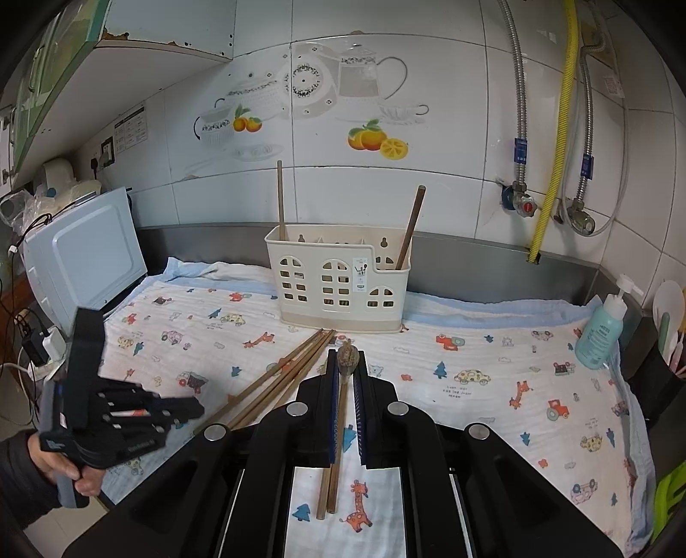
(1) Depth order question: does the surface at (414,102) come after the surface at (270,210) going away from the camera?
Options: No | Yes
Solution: No
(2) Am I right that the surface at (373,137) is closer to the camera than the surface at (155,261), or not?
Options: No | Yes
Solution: Yes
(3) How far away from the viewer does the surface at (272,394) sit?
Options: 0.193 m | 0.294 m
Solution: 0.294 m
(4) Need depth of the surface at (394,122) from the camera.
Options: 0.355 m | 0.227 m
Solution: 0.355 m
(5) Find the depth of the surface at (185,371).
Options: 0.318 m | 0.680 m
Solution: 0.318 m
